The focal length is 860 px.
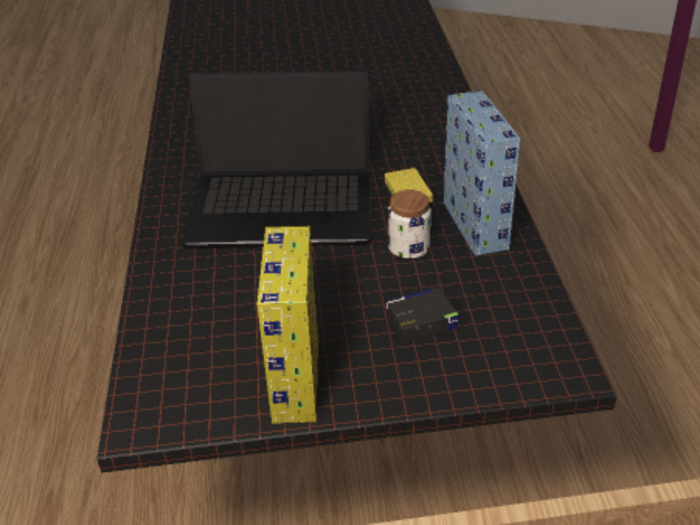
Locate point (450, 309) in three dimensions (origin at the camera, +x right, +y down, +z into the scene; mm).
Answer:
(147, 69, 1251)

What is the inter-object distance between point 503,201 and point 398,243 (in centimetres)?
18.0

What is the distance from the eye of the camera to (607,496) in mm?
850

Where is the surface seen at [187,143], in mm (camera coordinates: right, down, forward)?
(-315, -232, 1697)

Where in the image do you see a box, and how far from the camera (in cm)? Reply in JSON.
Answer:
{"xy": [289, 323], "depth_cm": 102.6}

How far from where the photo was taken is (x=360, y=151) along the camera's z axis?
155.5 cm

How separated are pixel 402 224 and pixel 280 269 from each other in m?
0.344

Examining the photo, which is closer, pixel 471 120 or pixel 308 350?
pixel 308 350

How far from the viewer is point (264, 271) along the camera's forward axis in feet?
3.447

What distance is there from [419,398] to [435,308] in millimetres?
154

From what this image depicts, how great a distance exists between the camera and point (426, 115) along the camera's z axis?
5.784 ft

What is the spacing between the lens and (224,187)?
1.549 metres

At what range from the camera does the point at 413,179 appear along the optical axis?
60.32 inches

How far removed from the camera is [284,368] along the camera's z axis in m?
1.072

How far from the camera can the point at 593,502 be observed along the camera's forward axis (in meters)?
0.845

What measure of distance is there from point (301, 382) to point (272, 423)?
0.083m

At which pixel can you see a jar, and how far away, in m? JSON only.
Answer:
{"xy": [408, 224], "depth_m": 1.343}
